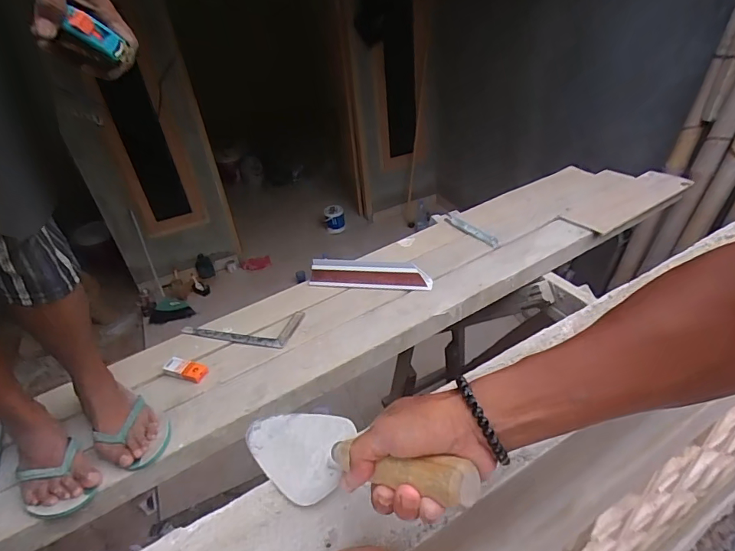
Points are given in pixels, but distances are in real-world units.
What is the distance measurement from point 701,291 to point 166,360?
3.399 feet

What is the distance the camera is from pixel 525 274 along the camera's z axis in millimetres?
1176

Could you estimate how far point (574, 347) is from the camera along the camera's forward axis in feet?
1.060

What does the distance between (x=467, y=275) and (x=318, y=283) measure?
1.299 ft

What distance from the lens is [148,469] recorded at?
82.7cm

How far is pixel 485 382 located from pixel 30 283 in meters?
0.714

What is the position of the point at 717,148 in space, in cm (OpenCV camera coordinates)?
(123.1, -44.8, 158.3)

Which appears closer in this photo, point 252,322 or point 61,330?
point 61,330

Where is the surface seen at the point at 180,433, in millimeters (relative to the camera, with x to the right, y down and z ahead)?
(-357, 301, 858)

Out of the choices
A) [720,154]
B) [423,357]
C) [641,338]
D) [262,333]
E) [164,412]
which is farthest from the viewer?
[423,357]

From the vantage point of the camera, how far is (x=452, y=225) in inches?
54.77

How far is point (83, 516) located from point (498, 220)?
121.3 cm

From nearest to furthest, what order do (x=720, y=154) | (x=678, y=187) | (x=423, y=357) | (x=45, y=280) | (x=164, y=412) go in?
1. (x=45, y=280)
2. (x=164, y=412)
3. (x=678, y=187)
4. (x=720, y=154)
5. (x=423, y=357)

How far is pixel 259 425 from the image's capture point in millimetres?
489

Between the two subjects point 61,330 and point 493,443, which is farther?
point 61,330

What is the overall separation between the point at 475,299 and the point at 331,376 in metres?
0.406

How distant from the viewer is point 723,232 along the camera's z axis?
68.3 centimetres

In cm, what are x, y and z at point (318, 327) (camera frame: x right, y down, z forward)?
(-11.8, 12.5, 107.5)

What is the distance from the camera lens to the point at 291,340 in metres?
1.053

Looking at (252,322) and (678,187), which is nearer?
(252,322)

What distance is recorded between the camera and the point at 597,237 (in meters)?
1.274

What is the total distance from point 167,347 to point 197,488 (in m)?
1.371

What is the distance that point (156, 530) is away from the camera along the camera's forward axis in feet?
6.339
